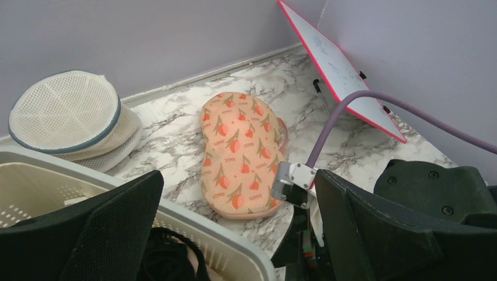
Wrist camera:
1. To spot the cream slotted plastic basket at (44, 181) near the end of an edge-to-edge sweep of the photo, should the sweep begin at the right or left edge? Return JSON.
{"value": "right"}
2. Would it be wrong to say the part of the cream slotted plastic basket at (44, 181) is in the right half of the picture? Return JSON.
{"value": "yes"}
